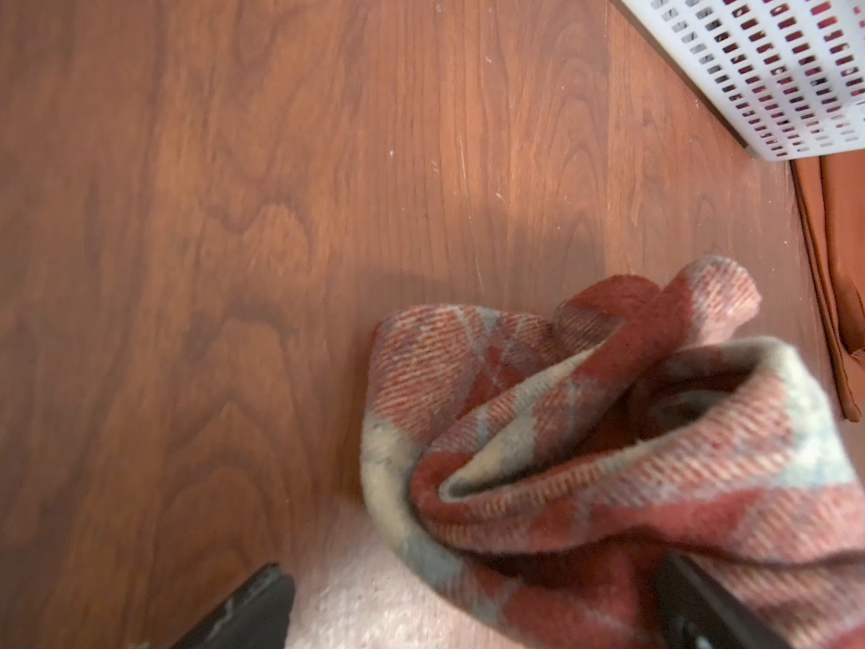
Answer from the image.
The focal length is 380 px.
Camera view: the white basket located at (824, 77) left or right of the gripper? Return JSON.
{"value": "right"}
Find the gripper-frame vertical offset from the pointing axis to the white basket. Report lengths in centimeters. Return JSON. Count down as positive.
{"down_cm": -12.1}
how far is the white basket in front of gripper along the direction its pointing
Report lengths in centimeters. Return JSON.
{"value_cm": 20.7}
